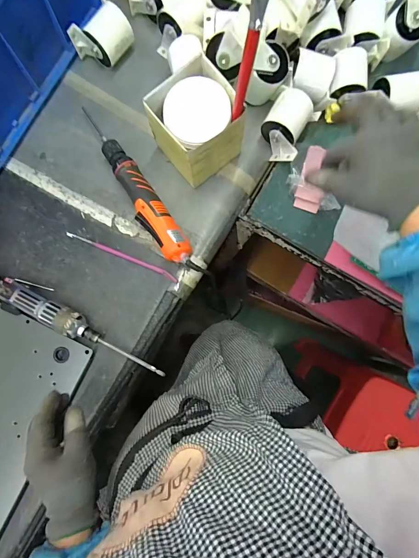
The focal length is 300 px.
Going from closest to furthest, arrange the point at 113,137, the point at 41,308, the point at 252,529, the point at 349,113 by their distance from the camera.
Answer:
the point at 252,529 → the point at 349,113 → the point at 41,308 → the point at 113,137

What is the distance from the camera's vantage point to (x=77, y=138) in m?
0.53

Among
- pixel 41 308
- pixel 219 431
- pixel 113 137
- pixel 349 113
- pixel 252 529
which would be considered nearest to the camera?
pixel 252 529

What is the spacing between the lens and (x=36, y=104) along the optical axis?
1.737ft

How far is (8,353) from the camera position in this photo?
484 mm

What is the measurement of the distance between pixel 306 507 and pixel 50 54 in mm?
703

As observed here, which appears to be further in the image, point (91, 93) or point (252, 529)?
point (91, 93)

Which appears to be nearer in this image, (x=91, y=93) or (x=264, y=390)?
(x=264, y=390)

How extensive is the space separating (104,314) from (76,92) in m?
0.39

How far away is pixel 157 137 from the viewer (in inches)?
19.75

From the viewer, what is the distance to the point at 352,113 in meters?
0.37

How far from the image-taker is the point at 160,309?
1.610 feet

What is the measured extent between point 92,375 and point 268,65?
55.9 centimetres

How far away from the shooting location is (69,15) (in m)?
0.52

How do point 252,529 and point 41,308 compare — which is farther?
point 41,308

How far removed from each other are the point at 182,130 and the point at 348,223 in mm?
286

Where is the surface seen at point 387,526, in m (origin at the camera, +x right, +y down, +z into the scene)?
(0.101, 0.141, 0.164)

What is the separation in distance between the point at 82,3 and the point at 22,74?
17.2 centimetres

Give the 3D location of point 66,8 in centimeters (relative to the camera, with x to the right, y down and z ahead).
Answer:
(-23.6, -44.2, 51.4)

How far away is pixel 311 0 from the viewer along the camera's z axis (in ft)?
1.50

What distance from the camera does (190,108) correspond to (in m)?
0.44

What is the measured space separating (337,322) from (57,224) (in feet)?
2.56

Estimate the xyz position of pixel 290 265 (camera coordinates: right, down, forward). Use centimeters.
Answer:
(24.0, -3.6, 90.4)
